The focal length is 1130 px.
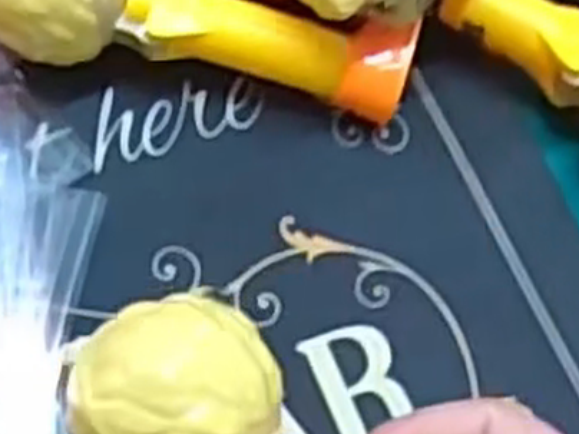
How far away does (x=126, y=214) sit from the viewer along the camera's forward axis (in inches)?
12.46

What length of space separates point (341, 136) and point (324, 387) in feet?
0.253

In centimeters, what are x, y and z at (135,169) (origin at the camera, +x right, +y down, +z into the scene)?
(-4.4, -1.4, 32.3)

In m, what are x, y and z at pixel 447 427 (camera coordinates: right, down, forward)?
(0.034, 0.045, 0.244)

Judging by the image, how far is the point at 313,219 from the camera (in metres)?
0.320

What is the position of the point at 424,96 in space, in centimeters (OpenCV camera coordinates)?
(3.9, -3.5, 34.0)

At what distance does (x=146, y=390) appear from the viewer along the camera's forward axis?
22.1cm

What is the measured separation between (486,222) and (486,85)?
0.046 meters

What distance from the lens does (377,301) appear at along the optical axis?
1.017ft

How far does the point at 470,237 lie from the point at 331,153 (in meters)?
0.046

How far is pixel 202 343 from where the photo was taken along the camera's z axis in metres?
0.227

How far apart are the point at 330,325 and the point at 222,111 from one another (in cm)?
7.3

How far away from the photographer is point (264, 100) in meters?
0.336

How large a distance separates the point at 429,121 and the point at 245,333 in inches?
4.95

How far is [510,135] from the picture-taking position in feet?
1.102

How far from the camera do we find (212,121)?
1.088 ft

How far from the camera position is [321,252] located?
316 millimetres

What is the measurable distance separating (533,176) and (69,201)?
5.20 inches
